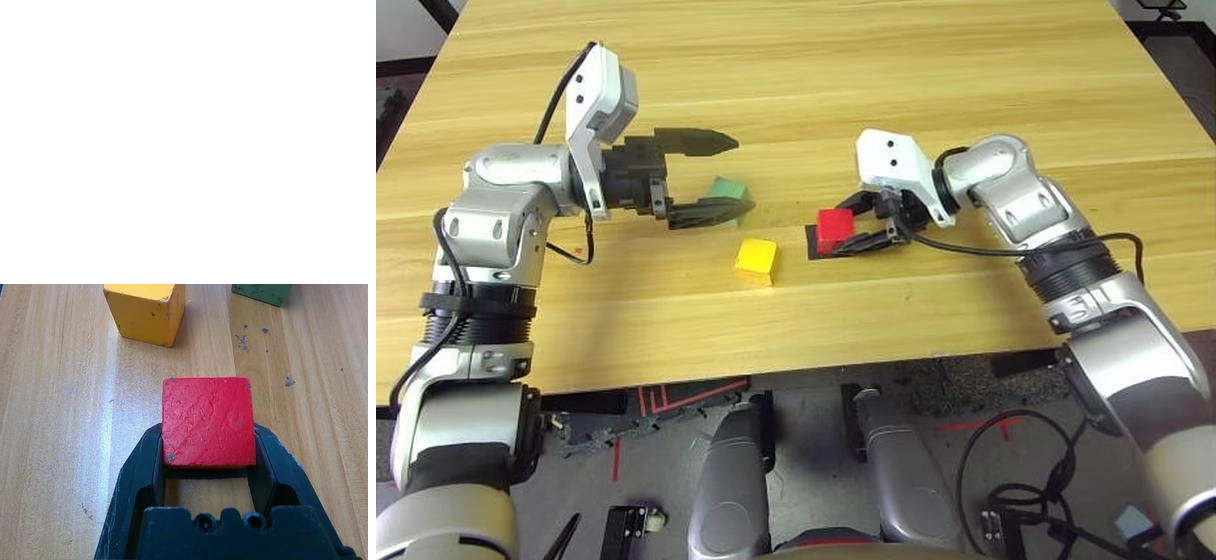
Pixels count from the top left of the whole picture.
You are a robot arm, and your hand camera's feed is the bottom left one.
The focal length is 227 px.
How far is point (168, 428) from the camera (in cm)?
10.4
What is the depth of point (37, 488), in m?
0.13
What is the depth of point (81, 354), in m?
0.16
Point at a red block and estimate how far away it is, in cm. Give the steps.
Position in the image: (208, 422)
Edge pixels: (162, 423), (253, 422)
Span in pixels = sqrt((253 - 162)^2 + (423 - 422)^2) = 91 px
True span: about 4.2 cm
Depth = focal length * true span / span in pixels = 227 * 4.2 / 91 = 10.5 cm
